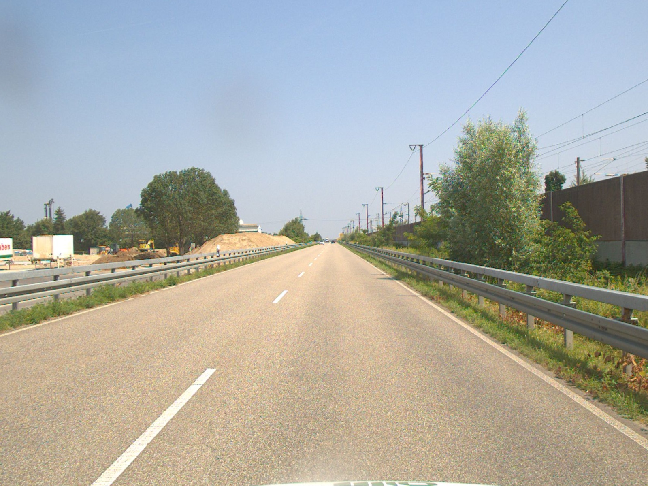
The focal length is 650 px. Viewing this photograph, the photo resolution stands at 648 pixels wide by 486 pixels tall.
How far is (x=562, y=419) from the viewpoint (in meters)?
5.49

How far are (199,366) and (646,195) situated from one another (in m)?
18.2

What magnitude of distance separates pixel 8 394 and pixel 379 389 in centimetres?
370

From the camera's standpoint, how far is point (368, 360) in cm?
826

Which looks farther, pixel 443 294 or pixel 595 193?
pixel 595 193

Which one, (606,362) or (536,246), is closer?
(606,362)

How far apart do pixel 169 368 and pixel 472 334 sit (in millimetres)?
5029

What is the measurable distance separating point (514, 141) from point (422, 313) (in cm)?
1154

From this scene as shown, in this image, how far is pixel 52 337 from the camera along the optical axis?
10.4 m

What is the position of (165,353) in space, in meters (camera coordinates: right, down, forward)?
(-2.10, 1.39, 8.78)

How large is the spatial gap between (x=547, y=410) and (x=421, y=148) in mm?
70929

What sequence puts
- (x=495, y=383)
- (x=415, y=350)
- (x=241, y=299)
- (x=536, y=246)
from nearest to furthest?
(x=495, y=383) → (x=415, y=350) → (x=241, y=299) → (x=536, y=246)

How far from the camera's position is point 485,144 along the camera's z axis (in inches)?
976

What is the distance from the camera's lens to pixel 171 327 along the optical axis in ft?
37.8

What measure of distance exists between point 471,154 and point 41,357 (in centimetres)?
1979

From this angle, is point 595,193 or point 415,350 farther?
point 595,193

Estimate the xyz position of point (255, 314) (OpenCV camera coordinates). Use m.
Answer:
(-1.40, 1.39, 13.51)

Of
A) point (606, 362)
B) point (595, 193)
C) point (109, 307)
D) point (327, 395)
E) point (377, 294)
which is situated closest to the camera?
point (327, 395)

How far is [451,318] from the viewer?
12.7 meters

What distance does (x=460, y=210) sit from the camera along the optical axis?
2641 cm

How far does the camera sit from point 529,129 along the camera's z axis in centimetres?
2345

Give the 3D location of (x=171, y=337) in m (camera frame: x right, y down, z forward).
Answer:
(-2.36, 1.40, 10.23)

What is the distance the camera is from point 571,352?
8599 millimetres
